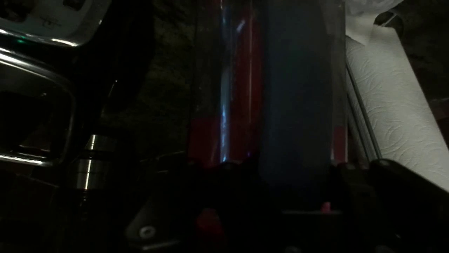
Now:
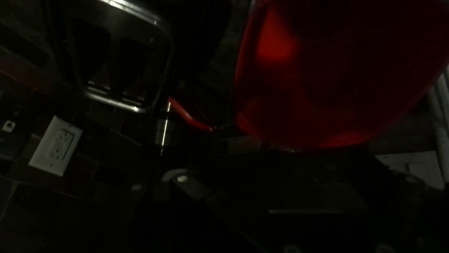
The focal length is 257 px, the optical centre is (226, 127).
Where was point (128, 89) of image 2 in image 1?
[28, 140]
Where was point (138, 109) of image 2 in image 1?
[42, 163]
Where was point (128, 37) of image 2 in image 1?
[11, 91]
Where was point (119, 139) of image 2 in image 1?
[29, 185]
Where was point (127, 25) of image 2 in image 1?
[5, 78]
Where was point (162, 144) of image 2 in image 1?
[85, 188]
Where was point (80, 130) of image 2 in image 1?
out of view
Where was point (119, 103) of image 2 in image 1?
[15, 158]
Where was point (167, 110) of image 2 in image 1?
[91, 148]
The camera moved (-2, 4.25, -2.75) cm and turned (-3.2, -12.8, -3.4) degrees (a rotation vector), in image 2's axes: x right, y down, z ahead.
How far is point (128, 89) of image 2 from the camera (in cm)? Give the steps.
Same point in image 1: (28, 140)
Lens distortion: small
With the camera's turn undone = (28, 140) rotated by (3.2, 12.8, 3.4) degrees = (107, 116)
Parallax in y = 116 - 89 = 27 px
Pixels from centre = 116 - 127 = -11 px
Depth = (focal length * move down - pixels from centre * move ahead) / parallax = (257 * 4.25 - (-11) * (-2.75)) / 27 = (1092.25 - 30.25) / 27 = 1062 / 27 = 39.3 cm
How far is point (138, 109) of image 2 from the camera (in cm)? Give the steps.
Same point in image 1: (42, 163)
Lens distortion: small
With the camera's turn undone = (42, 163) rotated by (3.2, 12.8, 3.4) degrees = (117, 137)
Parallax in y = 137 - 109 = 28 px
Pixels from centre = 137 - 127 = 10 px
Depth = (focal length * move down - pixels from centre * move ahead) / parallax = (257 * 4.25 - 10 * (-2.75)) / 28 = (1092.25 - (-27.5)) / 28 = 1119.75 / 28 = 40.0 cm
